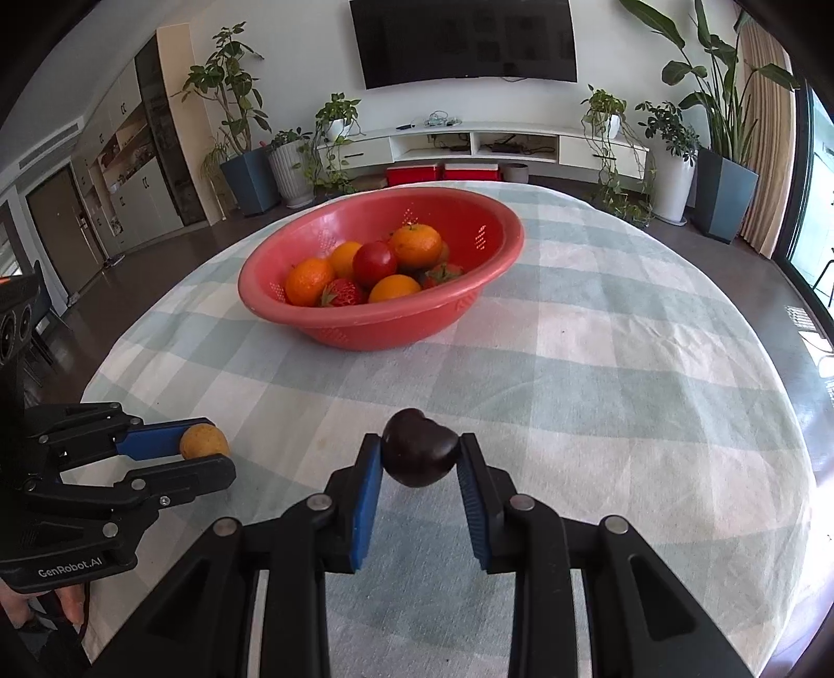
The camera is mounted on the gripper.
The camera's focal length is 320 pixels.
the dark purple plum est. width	1.1 inches
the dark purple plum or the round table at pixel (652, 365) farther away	the round table
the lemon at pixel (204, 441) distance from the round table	10.0 inches
